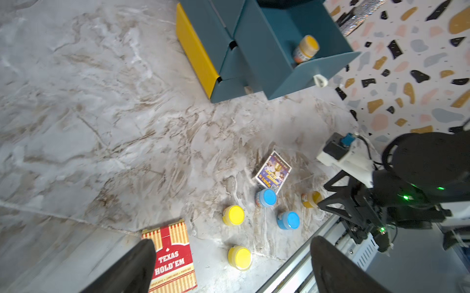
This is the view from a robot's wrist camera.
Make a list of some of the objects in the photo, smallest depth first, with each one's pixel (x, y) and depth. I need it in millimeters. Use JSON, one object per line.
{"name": "blue drawer cabinet", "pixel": [247, 43], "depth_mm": 243}
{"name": "yellow-lidded jar", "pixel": [240, 257], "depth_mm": 272}
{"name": "yellow-lidded jar", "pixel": [309, 46], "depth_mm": 285}
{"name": "yellow-lidded jar", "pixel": [233, 215], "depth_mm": 289}
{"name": "blue-lidded jar", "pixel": [266, 197], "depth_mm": 328}
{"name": "blue-lidded jar", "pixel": [288, 220], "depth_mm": 329}
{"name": "yellow-lidded jar", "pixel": [309, 200], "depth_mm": 379}

